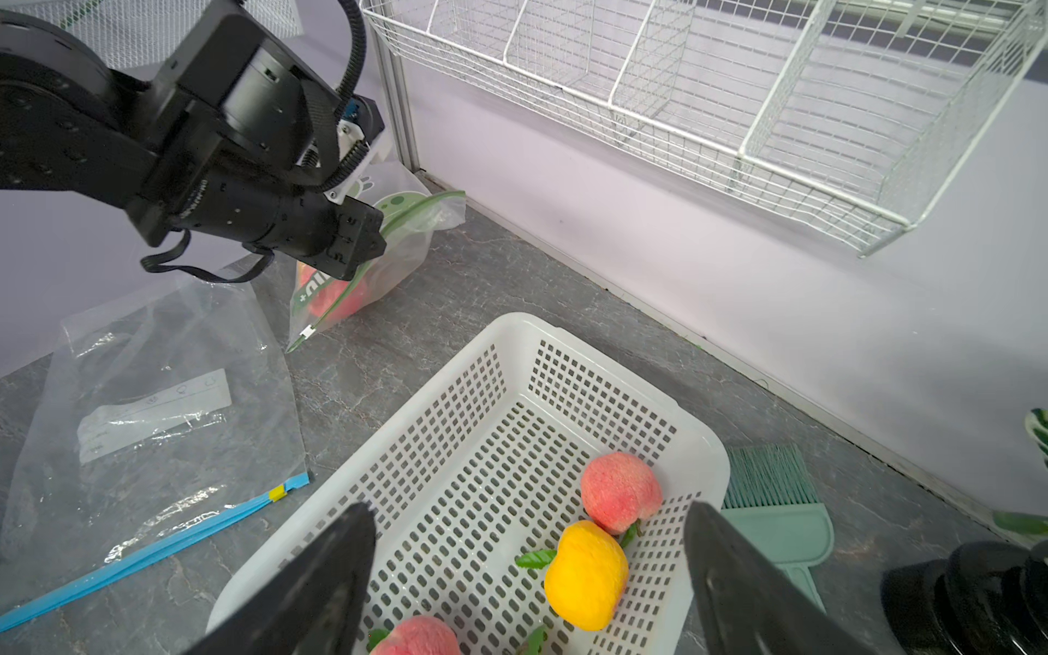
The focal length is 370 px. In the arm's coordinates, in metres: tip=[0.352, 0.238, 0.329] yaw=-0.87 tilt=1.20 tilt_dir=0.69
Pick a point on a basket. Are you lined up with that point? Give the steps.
Basket: pixel (510, 324)
Going straight down, the gripper lands at: (511, 633)
Error right in the image ≈ -0.012 m
Error up in the image ≈ 0.247 m
Image right, in the arm's axes = (cos(yaw), sin(yaw)) = (cos(-0.87), sin(-0.87)) = (0.645, -0.764)
Image up, in the arm's axes = (-sin(yaw), cos(yaw)) = (0.764, 0.645)
Move = error right · image right + error up · image up = -0.012 · (0.645, -0.764) + 0.247 · (0.764, 0.645) = (0.181, 0.168) m
New position = tip + move = (0.352, 0.238) + (0.181, 0.168) = (0.533, 0.406) m
Length of the move = √(0.181² + 0.168²) = 0.247 m
Lined up (within 0.02 m)? 0.247 ≥ 0.02, so no
